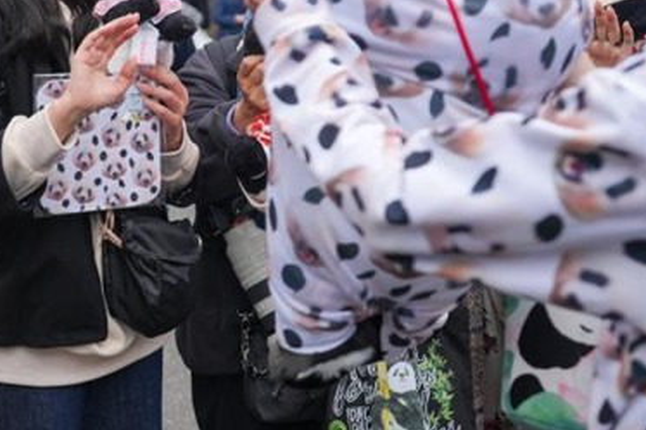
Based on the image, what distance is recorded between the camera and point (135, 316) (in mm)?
2473

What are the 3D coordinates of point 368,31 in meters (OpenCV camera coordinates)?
(0.05, -0.20, 1.41)

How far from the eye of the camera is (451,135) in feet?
4.21

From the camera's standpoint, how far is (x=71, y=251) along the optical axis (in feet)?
7.96

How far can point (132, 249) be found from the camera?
2.46m

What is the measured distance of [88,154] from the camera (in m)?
2.39

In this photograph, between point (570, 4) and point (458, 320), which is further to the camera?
point (458, 320)

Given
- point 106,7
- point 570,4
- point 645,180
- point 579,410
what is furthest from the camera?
point 106,7

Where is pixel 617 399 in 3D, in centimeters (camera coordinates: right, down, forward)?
(30, 19, 137)

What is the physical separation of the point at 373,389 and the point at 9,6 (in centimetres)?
102

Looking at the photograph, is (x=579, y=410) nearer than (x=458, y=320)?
Yes

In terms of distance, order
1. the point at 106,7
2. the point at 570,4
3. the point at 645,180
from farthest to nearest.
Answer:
1. the point at 106,7
2. the point at 570,4
3. the point at 645,180

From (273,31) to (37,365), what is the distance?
1.24 metres

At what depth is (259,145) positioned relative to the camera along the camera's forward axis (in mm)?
2580

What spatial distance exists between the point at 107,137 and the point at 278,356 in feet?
2.82

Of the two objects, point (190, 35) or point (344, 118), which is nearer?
point (344, 118)

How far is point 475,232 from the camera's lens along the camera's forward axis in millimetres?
1264

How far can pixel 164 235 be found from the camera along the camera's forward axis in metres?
2.48

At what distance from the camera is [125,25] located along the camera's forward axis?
2181mm

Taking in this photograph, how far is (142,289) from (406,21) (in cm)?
119

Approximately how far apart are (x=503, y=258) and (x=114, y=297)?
1312mm

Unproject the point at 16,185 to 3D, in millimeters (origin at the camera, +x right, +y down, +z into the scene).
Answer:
(-543, -50, 2234)

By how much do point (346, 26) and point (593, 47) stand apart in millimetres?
1105
